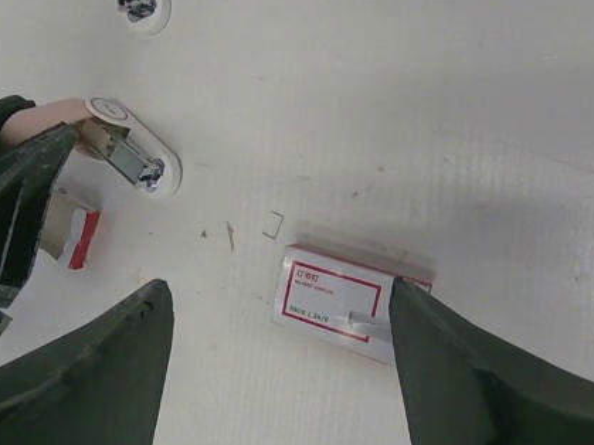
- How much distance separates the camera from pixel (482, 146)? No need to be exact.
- It's roughly 23 cm from the lens.
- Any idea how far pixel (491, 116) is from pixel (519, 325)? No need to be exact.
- My estimate is 9 cm.
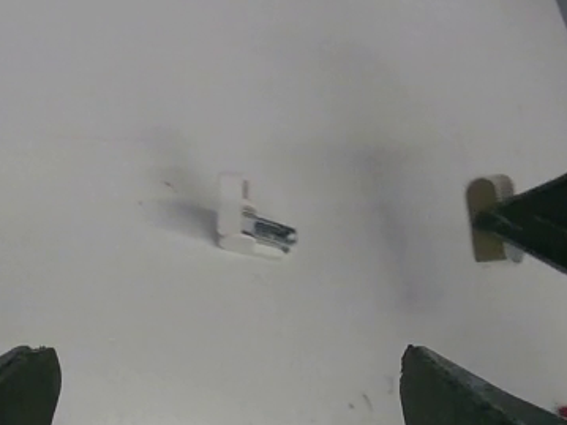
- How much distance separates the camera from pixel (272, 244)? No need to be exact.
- It's roughly 45 cm from the lens.
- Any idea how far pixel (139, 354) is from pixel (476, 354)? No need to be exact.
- My estimate is 31 cm.
